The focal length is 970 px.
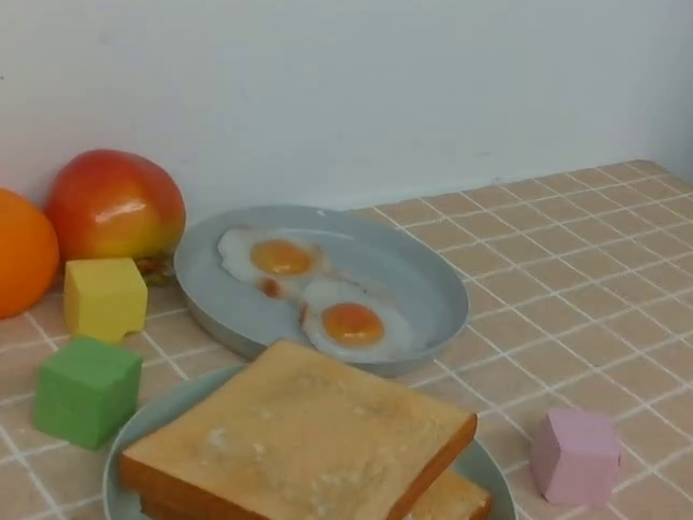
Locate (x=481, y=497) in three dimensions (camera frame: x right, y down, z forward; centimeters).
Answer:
(6.4, 11.2, 45.6)

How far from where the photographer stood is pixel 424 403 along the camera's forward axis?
1.528ft

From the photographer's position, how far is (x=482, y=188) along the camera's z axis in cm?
85.7

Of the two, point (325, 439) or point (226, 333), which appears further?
point (226, 333)

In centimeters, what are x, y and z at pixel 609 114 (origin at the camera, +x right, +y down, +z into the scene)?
(25.2, -13.9, 91.7)

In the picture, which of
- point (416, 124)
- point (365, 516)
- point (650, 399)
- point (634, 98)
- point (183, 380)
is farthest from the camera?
point (634, 98)

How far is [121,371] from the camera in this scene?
46.7 centimetres

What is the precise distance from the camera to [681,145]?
1.025 metres

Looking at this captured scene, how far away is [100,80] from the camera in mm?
582

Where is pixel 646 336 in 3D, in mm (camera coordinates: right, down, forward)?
(212, 54, 676)

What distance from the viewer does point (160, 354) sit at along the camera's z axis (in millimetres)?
543

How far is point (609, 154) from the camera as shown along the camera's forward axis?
951mm

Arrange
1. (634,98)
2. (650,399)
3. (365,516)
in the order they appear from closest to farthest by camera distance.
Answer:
(365,516) < (650,399) < (634,98)

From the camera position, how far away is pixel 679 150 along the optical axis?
3.369ft

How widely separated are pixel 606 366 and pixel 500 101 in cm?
27.7

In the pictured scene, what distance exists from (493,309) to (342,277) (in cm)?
10.7

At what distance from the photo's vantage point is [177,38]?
0.598 metres

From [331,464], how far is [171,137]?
28.7cm

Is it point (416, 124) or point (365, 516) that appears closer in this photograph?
point (365, 516)

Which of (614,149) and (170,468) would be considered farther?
(614,149)

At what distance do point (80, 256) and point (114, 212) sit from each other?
33mm

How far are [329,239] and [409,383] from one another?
0.523 feet

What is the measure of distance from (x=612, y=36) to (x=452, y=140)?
19.6 centimetres
